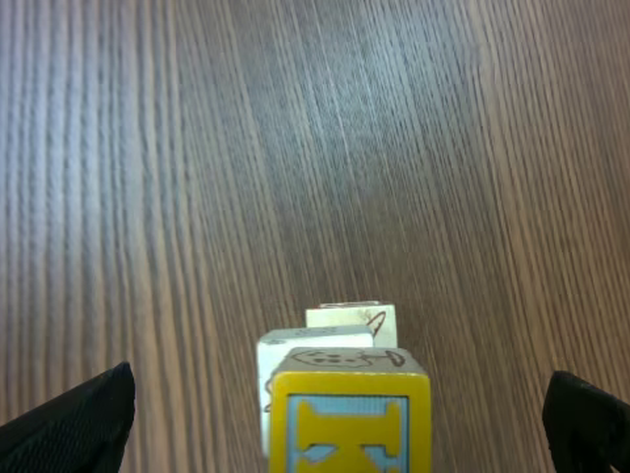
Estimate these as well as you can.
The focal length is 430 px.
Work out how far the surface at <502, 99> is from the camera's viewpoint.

17.5 centimeters

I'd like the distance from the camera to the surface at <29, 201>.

18.1 centimeters

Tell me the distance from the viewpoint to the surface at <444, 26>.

18.0 centimeters

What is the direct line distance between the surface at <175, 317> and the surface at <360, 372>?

11.4 centimeters

